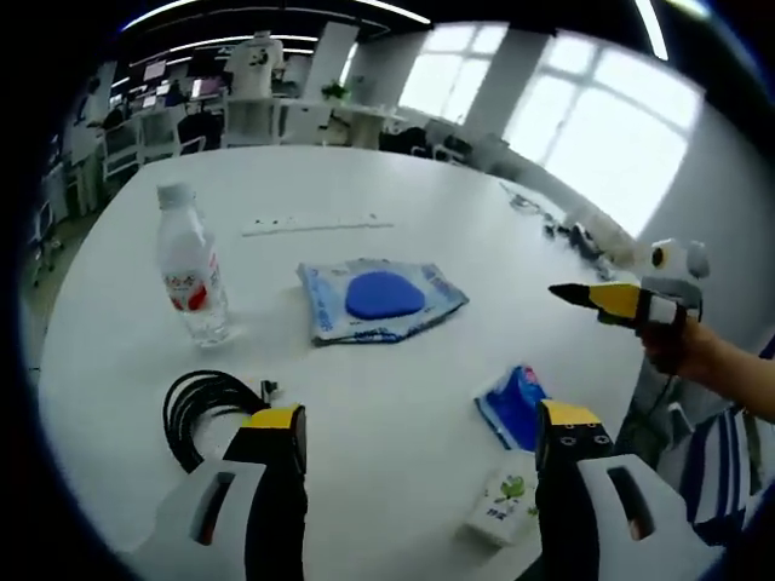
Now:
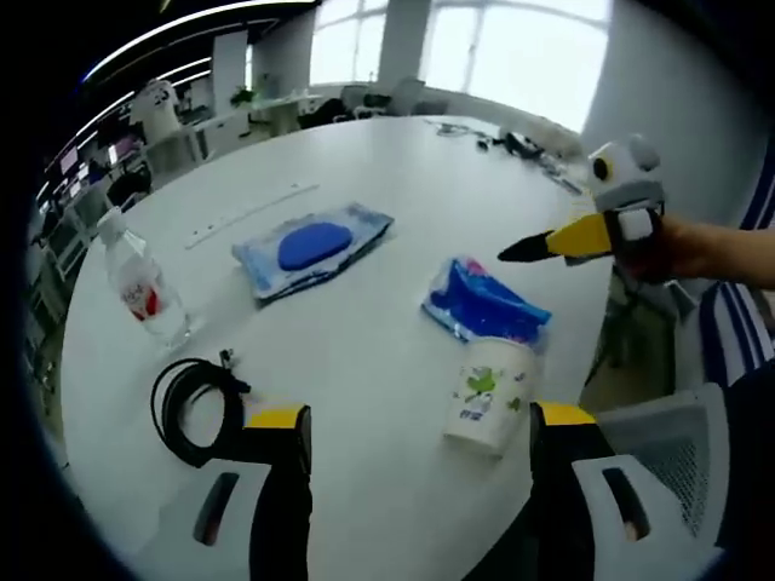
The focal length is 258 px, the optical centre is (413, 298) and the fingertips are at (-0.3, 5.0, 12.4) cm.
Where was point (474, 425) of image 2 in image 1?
[497, 523]
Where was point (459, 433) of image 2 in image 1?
[481, 527]
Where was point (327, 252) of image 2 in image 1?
[397, 311]
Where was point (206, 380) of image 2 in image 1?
[236, 402]
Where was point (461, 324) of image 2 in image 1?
[505, 427]
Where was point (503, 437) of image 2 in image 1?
[515, 535]
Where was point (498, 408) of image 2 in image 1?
[520, 513]
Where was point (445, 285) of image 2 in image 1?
[502, 387]
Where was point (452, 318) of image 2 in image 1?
[498, 419]
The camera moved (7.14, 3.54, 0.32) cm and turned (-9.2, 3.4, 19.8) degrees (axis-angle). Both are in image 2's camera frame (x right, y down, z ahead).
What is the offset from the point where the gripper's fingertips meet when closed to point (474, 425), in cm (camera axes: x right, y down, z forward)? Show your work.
In image 1: (497, 523)
Lens distortion: too large to triangulate
Depth by eye ≈ 16.3 cm
Right of the camera ≈ 4.3 cm
Down from the camera ≈ 9.0 cm
From the fingertips = (right, down, depth) - fingertips = (4.3, 9.0, 16.3) - (-0.3, 5.0, 12.4) = (4.6, 4.0, 3.9) cm
Between the fingers? no
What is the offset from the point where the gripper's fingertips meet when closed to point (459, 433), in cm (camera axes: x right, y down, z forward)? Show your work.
In image 1: (481, 527)
Lens distortion: too large to triangulate
Depth by eye ≈ 16.3 cm
Right of the camera ≈ 3.2 cm
Down from the camera ≈ 9.6 cm
From the fingertips = (right, down, depth) - fingertips = (3.2, 9.6, 16.3) - (-0.3, 5.0, 12.4) = (3.5, 4.6, 3.9) cm
Between the fingers? no
